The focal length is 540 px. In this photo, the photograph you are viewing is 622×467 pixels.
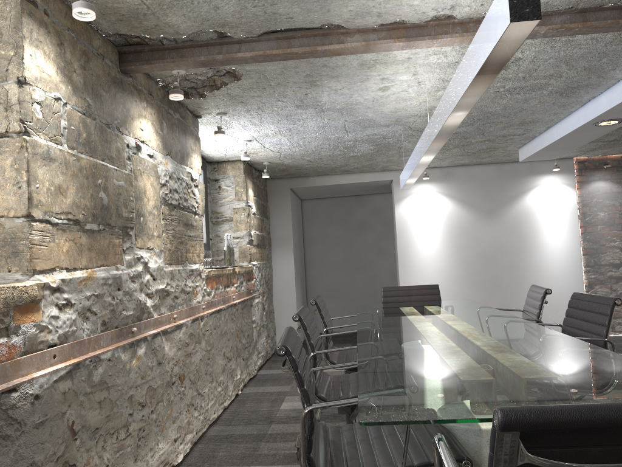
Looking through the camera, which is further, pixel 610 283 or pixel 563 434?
pixel 610 283

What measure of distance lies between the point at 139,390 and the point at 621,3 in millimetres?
2805

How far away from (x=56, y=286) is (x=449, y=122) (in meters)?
1.63

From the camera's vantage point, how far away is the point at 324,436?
2.01 metres

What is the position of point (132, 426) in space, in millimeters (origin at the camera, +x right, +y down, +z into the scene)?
(-809, 872, 2436)

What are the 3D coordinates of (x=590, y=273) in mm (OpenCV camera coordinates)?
(3239, 468, 6237)

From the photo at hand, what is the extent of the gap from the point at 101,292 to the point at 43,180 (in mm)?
554

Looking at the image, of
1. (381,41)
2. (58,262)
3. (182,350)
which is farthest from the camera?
(182,350)

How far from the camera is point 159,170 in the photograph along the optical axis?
9.86 feet

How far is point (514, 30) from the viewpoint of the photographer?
1324mm

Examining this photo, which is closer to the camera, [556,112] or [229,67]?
[229,67]

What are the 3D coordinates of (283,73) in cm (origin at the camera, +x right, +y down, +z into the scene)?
(-15, -90, 303)

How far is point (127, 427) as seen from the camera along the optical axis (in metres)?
2.39

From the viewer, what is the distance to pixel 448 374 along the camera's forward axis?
1700 mm

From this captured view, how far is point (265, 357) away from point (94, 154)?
13.0ft

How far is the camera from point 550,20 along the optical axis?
2.45 metres

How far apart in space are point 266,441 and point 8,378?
6.65ft

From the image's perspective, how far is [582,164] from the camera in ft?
20.6

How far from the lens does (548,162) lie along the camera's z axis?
21.5 ft

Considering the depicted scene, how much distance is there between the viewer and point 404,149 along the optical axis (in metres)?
5.44

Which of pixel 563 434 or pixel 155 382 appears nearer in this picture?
pixel 563 434

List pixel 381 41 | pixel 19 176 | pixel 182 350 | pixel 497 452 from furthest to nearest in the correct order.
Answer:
pixel 182 350 → pixel 381 41 → pixel 19 176 → pixel 497 452

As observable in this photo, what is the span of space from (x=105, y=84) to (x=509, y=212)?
535 cm
